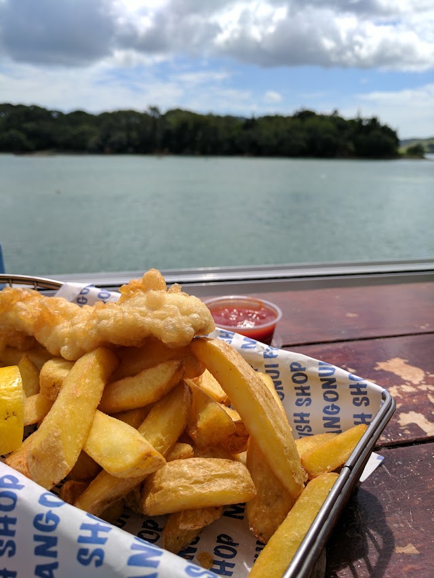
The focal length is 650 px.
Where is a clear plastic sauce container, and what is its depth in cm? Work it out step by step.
Location: (245, 316)
Edge pixels: (205, 302), (276, 324)
Size in pixels = sqrt((276 - 205)**2 + (324 - 302)**2) = 74 px
True size ~ 6.3 cm
Depth = focal length * true size / size in pixels = 650 * 6.3 / 74 = 55.3 cm
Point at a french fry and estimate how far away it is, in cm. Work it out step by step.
Location: (253, 409)
Edge pixels: (206, 337), (302, 488)
Size in pixels = sqrt((302 - 206)**2 + (488 - 337)**2) = 179 px
True size ~ 9.0 cm
Depth = focal length * true size / size in pixels = 650 * 9.0 / 179 = 32.7 cm
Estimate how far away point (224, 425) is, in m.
0.34
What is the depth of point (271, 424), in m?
0.32
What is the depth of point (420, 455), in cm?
39.5
